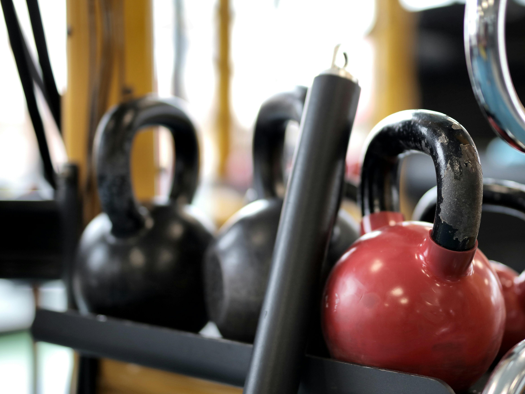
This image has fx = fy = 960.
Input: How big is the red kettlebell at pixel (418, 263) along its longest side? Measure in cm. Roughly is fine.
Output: 25
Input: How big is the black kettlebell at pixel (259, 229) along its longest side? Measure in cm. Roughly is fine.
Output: 30
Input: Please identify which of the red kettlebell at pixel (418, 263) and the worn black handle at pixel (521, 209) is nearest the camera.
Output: red kettlebell
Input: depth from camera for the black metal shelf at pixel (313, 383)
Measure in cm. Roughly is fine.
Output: 97
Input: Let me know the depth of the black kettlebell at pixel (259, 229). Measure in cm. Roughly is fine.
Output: 107
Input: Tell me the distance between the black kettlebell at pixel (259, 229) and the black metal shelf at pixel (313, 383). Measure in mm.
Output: 198
